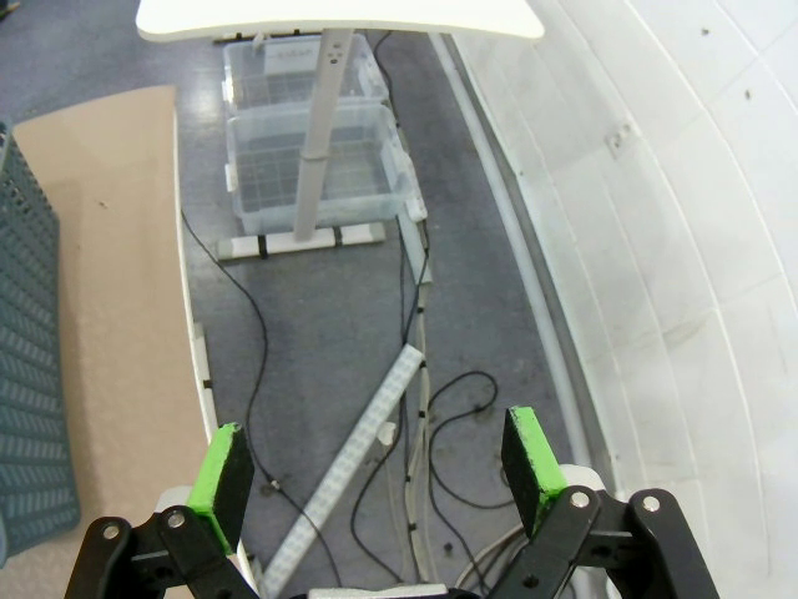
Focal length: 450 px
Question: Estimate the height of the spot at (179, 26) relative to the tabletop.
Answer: approx. 0.000m

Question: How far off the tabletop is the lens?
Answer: approx. 0.348m

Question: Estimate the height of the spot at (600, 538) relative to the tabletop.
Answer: approx. 0.268m

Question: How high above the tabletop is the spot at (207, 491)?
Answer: approx. 0.227m

